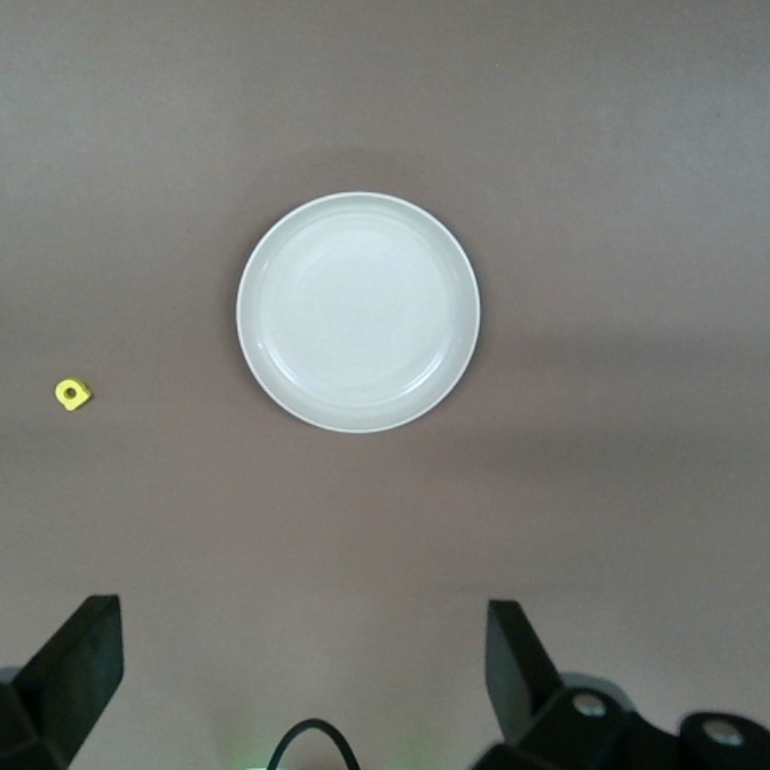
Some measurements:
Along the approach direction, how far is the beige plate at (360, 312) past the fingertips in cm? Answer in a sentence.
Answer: The remaining forward travel before the fingers are even with the beige plate is 37.2 centimetres.
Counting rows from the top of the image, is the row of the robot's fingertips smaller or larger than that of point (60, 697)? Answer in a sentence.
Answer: The row number is smaller for the robot's fingertips.
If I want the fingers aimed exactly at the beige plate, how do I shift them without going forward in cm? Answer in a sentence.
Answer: To aim the arm at the beige plate, jog it 2.2 centimetres to the right and 8.1 centimetres up.
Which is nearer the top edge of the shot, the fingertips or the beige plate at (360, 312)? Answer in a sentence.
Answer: The beige plate at (360, 312) is nearer the top of the shot than the fingertips.
